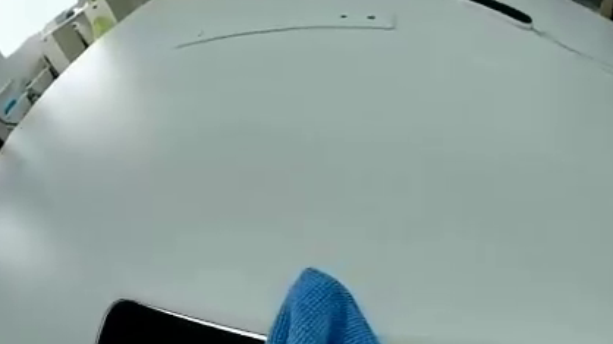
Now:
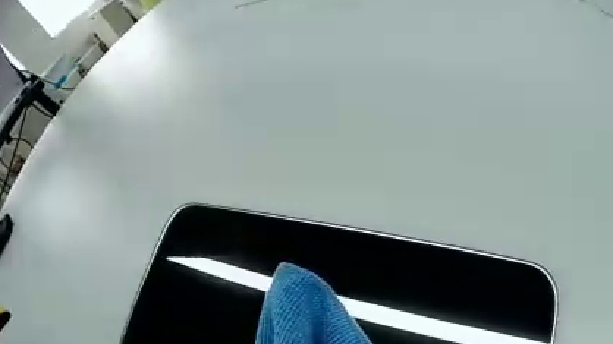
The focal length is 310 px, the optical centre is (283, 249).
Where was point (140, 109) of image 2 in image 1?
[82, 159]
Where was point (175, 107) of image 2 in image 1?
[117, 162]
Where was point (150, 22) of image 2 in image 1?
[98, 55]
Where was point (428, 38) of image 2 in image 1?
[382, 88]
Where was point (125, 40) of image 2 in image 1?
[72, 72]
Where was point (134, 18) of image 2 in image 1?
[85, 43]
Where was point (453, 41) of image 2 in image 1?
[409, 91]
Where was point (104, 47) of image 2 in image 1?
[55, 72]
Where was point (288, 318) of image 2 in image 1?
moved
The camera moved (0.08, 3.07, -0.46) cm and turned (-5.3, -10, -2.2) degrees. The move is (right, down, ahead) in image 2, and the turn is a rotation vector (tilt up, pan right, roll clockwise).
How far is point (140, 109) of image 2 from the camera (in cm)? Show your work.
Match in image 1: (82, 159)
Lens distortion: too large to triangulate
Depth by eye ≈ 30.8 cm
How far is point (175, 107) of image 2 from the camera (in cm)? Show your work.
Match in image 1: (117, 162)
Lens distortion: too large to triangulate
Depth by eye ≈ 27.4 cm
